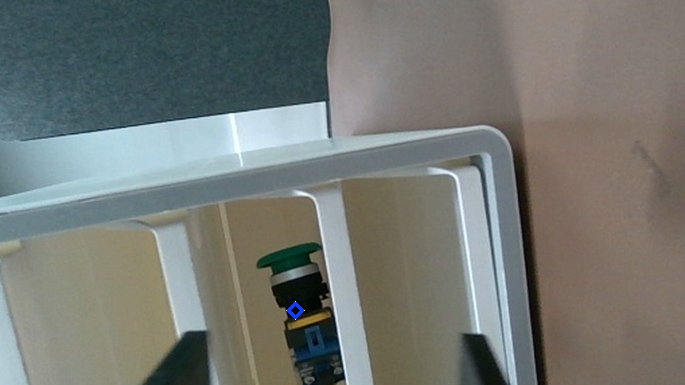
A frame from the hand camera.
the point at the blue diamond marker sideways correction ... 3 cm left
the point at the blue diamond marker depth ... 28 cm
